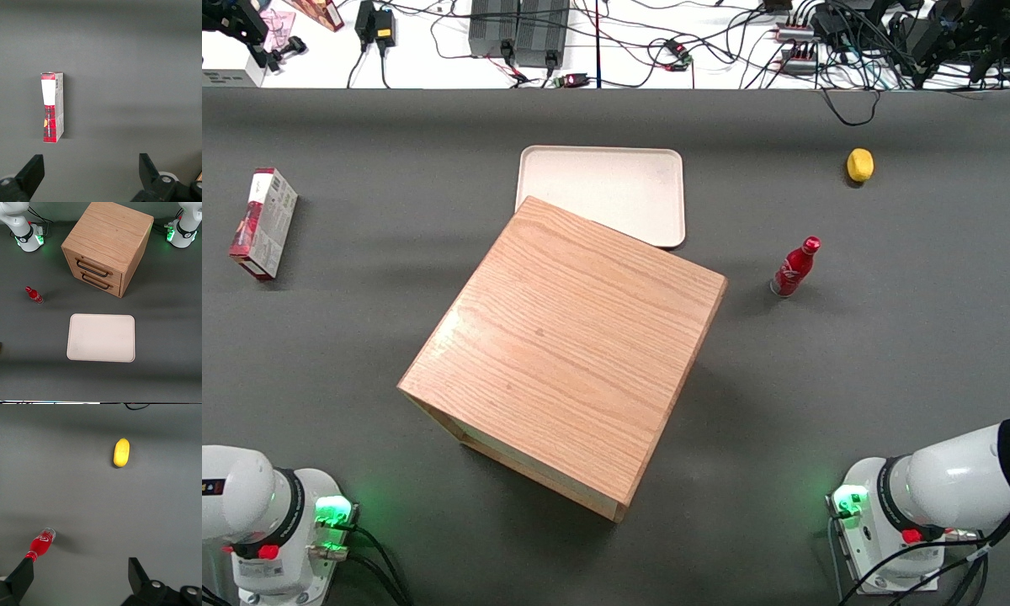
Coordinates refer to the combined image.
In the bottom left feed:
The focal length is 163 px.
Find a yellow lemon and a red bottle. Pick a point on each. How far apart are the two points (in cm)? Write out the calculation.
Yellow lemon: at (121, 452), depth ≈ 49.8 cm
Red bottle: at (40, 545), depth ≈ 46.2 cm
Difference across the image ≈ 36.8 cm
Depth difference = 49.8 − 46.2 = 3.6 cm
Distance = √(difference across the image² + depth difference²) = √(36.8² + 3.6²) = 37.0 cm
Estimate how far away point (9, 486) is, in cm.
56.6
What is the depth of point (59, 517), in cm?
58.6
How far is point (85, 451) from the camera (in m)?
0.546
